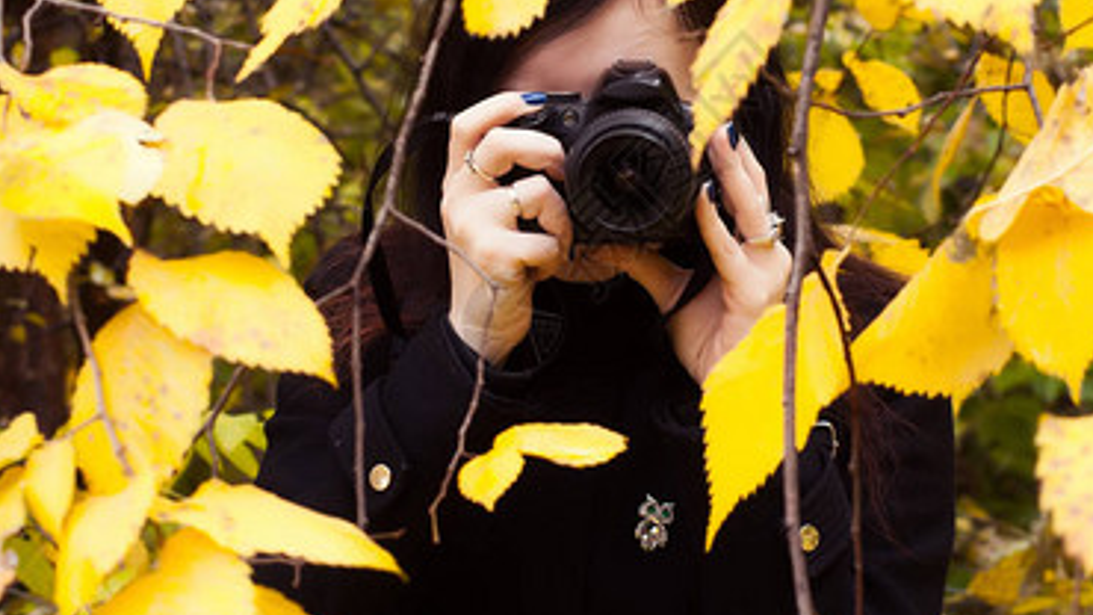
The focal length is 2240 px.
the leaf with serrated edge seen at [763, 397] span: 13.2 cm
lens-to-leaf with serrated edge seen at [763, 397] distance: 94.4 cm
